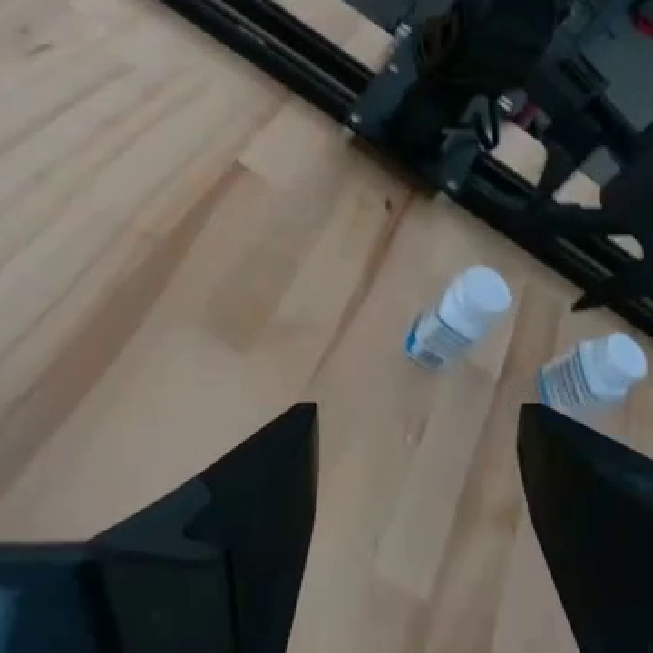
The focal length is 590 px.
Q1. If the white cap at <615, 352> and the white bottle at <459, 320> were accidentally swapped, on which side of the white cap at <615, 352> would the white bottle at <459, 320> then be, right or left?
A1. Right.

Q2. A mislabeled point sits on the white cap at <615, 352> although it was supposed to mark the white bottle at <459, 320>. Is the mistake an offset to the left or right?
A2. Right.

